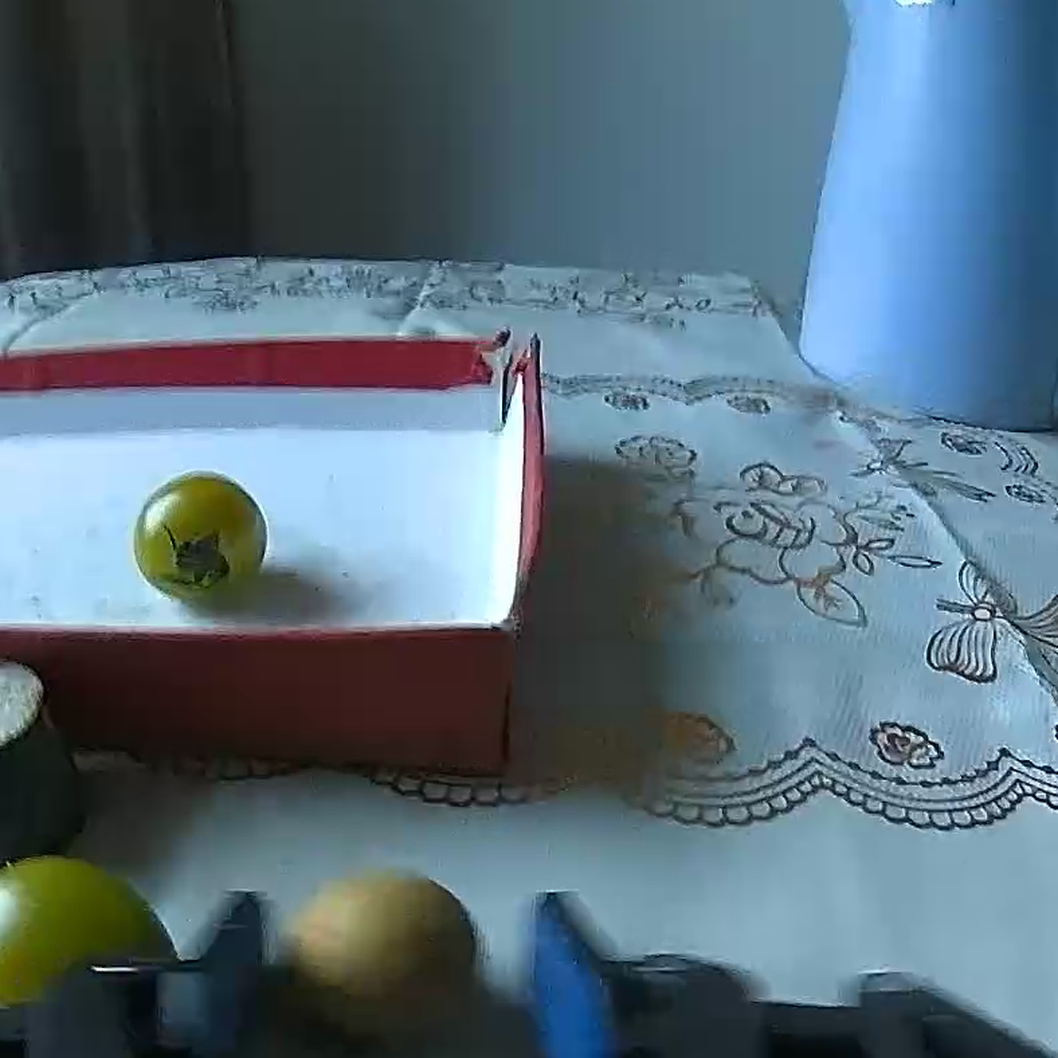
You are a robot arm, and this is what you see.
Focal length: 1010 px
Q1. Starting your eye at the tan round fruit located at (380,955) in the image and moving it to the light blue electric kettle, does your gaze move left or right?
A1. right

Q2. If the image is covered over from the top downward, is the tan round fruit located at (380,955) hidden before the light blue electric kettle?
A2. no

Q3. If a person described the light blue electric kettle as being to the left of the tan round fruit located at (380,955) here, did they get it right?
A3. no

Q4. Discarding the one that sits higher in the picture, which of the light blue electric kettle or the tan round fruit located at (380,955) is kept?
A4. the tan round fruit

Q5. Suppose you stand behind the camera facing the same way. Which shoulder, right or left, is the green fruit located at (38,919) farther from?
A5. right

Q6. If a point cloud filter discards everything nearer than a cutoff distance, which of the green fruit located at (38,919) or the light blue electric kettle could survive while the other is cut?
A6. the light blue electric kettle

